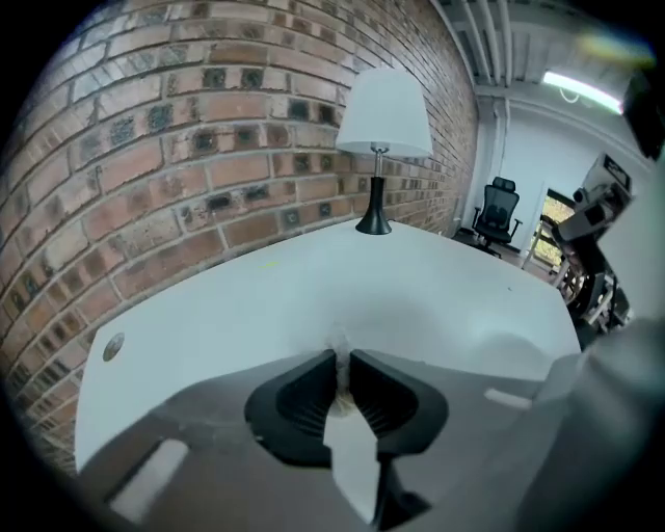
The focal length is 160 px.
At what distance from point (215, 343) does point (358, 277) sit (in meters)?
0.20

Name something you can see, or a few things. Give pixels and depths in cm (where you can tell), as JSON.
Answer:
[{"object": "red brick wall", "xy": [157, 155]}, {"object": "white table", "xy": [261, 300], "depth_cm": 19.7}, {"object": "crumpled white tissue", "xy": [337, 342]}]

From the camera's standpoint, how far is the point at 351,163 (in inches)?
15.47

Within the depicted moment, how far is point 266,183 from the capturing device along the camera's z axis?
0.910ft

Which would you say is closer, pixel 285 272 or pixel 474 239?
pixel 285 272

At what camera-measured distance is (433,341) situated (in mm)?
142

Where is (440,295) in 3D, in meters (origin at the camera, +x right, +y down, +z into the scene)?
(0.143, 0.034, 0.198)

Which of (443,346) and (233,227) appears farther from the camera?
(233,227)

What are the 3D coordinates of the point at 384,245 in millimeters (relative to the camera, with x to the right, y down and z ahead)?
(100, -56, 328)

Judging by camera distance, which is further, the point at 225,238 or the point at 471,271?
the point at 225,238

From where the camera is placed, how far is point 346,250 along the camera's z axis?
0.31 m

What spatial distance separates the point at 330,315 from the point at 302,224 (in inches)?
10.82

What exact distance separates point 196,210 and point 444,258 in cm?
47.5

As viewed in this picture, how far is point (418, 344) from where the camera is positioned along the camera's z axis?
5.56 inches

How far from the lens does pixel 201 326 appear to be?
15.5 cm

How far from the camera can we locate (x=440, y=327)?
0.15m

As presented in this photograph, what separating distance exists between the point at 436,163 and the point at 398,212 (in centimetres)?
53.7

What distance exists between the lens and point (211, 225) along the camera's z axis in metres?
0.24
